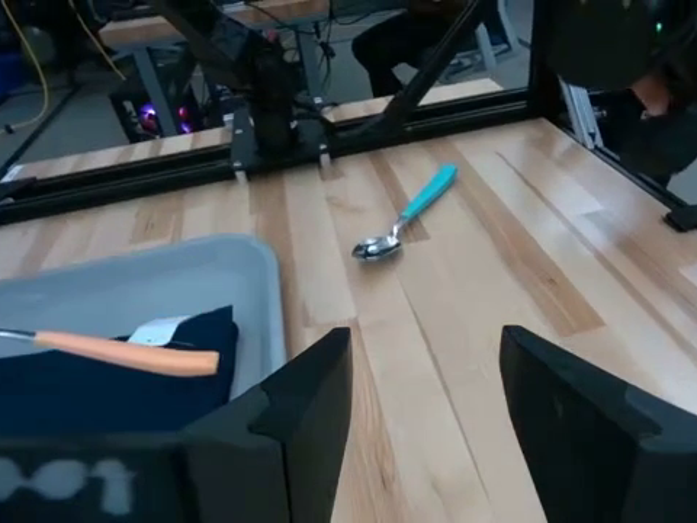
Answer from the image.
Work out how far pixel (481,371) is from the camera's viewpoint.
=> roughly 32.3 cm
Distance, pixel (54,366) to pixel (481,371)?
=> roughly 32.0 cm
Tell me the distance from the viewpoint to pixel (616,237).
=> roughly 41.5 cm
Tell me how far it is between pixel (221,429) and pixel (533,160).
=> roughly 56.0 cm
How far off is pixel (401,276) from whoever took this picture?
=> roughly 41.6 cm
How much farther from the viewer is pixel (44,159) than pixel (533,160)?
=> roughly 243.9 cm
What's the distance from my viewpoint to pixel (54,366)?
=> roughly 37.4 cm
